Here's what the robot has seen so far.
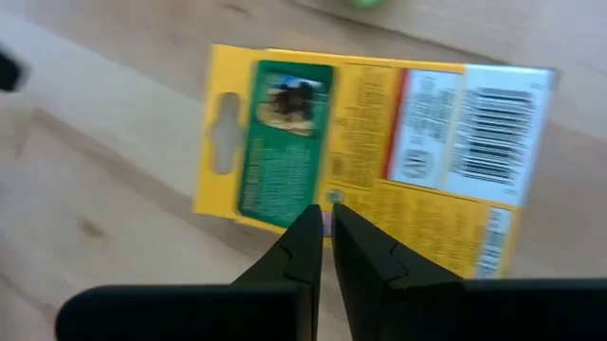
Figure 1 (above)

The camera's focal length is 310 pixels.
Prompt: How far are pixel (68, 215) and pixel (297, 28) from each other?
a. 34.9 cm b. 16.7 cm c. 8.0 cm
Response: b

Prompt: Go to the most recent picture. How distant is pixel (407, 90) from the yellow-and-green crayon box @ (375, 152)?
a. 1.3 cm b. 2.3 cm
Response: b

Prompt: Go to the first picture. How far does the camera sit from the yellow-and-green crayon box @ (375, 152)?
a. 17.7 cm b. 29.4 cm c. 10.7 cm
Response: c

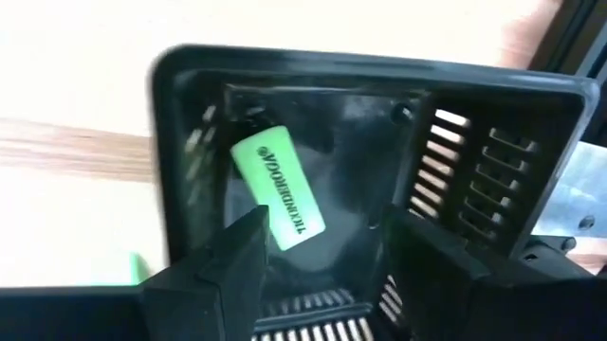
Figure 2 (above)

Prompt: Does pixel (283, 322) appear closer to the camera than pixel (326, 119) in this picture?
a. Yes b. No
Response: b

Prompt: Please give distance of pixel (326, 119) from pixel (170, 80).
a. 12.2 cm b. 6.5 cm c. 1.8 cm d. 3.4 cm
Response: b

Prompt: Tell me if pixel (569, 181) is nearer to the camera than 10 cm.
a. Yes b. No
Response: b

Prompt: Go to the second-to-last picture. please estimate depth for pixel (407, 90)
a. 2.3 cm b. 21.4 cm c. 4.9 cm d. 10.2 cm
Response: d

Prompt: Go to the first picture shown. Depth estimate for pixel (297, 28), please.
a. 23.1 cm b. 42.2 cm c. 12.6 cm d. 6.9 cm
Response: c

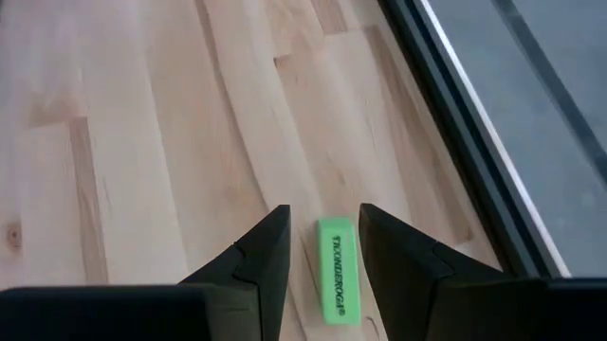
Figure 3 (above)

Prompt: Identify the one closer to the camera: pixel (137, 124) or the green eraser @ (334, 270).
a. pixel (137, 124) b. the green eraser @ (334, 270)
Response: b

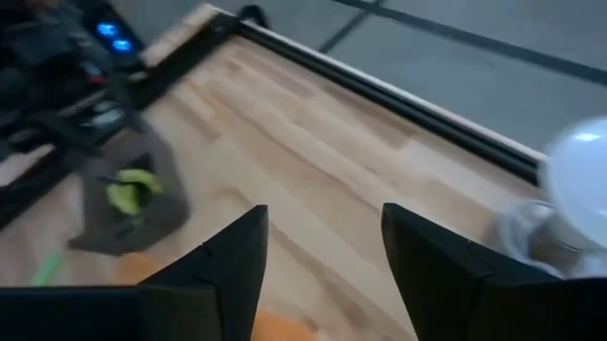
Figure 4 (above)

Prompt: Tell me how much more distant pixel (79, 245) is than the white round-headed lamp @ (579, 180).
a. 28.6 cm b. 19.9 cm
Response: b

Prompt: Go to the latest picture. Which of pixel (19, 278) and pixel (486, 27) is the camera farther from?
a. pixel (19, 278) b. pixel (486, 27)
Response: b

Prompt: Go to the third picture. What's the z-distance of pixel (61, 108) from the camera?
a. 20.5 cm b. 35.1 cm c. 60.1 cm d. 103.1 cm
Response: a

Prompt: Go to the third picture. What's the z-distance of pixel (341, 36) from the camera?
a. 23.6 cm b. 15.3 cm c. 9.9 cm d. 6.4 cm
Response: a

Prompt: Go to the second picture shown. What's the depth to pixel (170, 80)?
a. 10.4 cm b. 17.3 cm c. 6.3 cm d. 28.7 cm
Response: c

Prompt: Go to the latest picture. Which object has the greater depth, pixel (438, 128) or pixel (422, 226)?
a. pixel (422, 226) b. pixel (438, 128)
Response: b

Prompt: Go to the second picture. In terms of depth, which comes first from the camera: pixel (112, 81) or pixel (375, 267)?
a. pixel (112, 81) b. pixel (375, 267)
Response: a

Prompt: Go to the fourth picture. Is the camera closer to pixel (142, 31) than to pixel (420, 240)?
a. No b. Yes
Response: a

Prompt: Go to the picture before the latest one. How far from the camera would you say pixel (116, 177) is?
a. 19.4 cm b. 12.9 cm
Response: a

